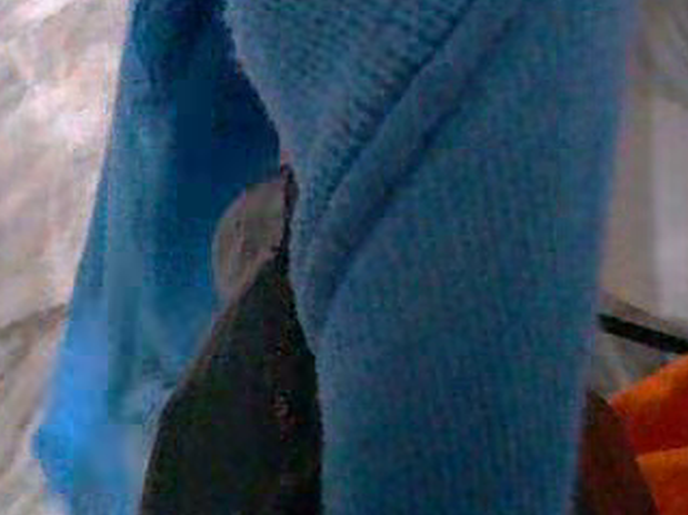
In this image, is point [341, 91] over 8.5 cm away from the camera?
No
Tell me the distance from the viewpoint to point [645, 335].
Roughly 95.9 cm from the viewpoint.
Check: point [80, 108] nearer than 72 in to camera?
Yes
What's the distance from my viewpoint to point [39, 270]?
89.1 cm or so.
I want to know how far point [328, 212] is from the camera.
5.9 cm.
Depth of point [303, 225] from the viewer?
It's roughly 6.1 cm from the lens.
